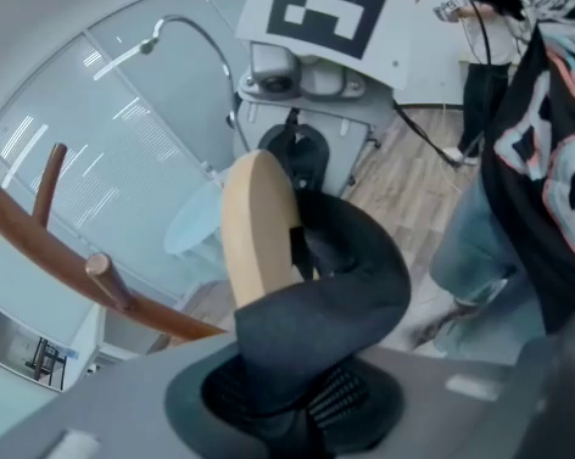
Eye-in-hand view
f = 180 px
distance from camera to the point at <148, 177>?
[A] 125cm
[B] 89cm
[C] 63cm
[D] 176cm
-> A
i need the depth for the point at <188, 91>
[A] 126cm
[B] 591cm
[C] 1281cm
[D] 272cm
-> A
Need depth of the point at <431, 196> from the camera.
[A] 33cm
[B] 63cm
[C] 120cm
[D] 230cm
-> C
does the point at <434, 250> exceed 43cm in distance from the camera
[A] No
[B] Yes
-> B
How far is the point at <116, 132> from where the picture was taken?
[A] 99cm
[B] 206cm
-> A
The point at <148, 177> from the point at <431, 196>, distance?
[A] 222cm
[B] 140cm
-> A
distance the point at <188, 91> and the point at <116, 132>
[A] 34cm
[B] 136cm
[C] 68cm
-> C
